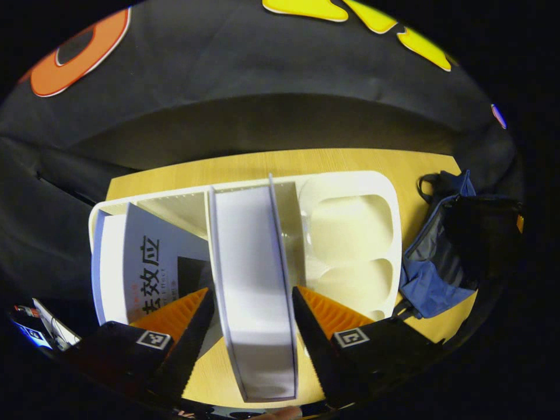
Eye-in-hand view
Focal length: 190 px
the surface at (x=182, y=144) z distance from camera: 0.298 meters.
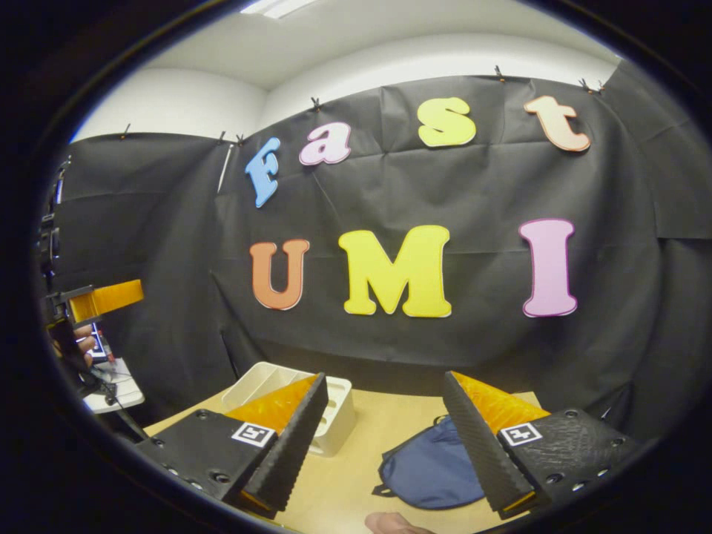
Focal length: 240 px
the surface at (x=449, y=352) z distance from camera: 0.647 meters.
